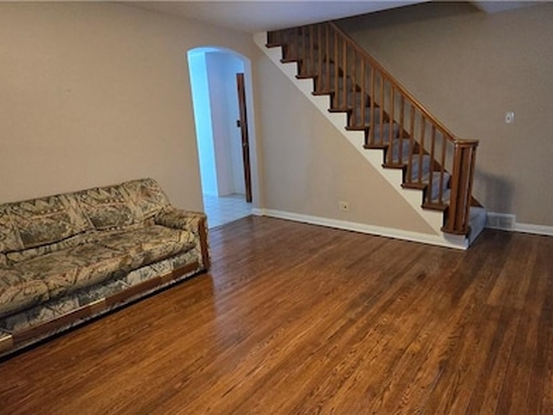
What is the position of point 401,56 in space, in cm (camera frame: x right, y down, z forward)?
(151, -180, 449)

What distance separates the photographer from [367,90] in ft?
15.7

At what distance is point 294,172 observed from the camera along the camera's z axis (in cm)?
476

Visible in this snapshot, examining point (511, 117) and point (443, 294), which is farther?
point (511, 117)

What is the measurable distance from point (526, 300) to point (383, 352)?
1245 mm

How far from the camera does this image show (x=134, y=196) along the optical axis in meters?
3.43

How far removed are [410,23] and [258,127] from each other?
7.13 ft

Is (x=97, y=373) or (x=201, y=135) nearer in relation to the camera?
(x=97, y=373)

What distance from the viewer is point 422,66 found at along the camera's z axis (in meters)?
4.34

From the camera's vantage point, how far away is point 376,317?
97.1 inches

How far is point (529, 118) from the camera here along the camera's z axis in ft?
12.3

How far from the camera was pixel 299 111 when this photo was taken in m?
4.50

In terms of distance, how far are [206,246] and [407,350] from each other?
72.3 inches

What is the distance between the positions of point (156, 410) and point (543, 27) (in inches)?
176

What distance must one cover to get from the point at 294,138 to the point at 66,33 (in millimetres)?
2424

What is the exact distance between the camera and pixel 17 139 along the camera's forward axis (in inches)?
116

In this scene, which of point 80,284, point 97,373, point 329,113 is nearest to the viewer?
point 97,373

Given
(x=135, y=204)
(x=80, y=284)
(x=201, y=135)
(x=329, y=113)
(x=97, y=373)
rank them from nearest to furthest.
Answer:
1. (x=97, y=373)
2. (x=80, y=284)
3. (x=135, y=204)
4. (x=329, y=113)
5. (x=201, y=135)

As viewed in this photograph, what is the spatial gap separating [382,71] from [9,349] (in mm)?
3659

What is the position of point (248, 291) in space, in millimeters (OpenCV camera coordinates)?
(-200, 637, 2943)

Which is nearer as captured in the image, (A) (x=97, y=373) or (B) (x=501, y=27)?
(A) (x=97, y=373)

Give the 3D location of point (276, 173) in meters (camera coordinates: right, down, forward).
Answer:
(0.02, -0.43, 4.96)

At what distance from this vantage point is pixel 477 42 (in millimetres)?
3913
